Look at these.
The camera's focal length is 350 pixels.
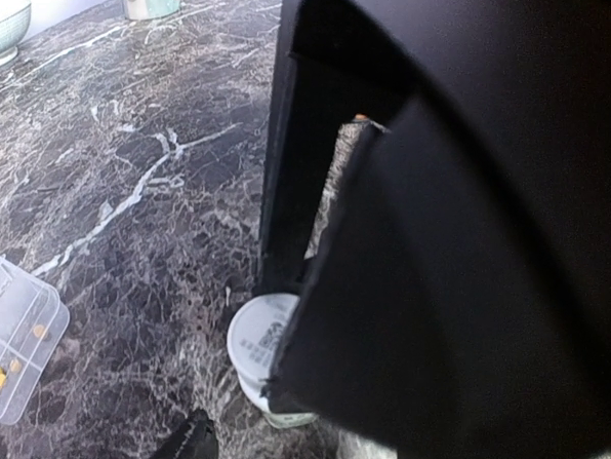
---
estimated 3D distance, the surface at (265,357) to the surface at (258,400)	0.018 m
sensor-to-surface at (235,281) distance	0.151 m
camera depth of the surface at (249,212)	0.177 m
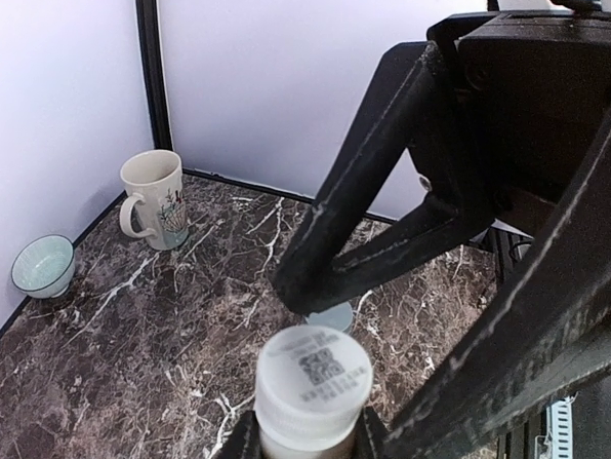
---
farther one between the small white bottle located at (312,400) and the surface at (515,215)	the surface at (515,215)
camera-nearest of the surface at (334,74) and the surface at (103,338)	the surface at (103,338)
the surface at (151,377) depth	0.381 m
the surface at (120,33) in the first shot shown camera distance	0.323 m
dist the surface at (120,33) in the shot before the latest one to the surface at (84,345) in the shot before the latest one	0.360 m
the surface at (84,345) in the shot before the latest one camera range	0.121 m
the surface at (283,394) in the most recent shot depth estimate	0.066 m
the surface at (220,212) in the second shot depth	0.614 m
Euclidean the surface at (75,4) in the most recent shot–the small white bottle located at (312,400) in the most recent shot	0.633 m
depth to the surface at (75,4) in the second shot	0.398 m
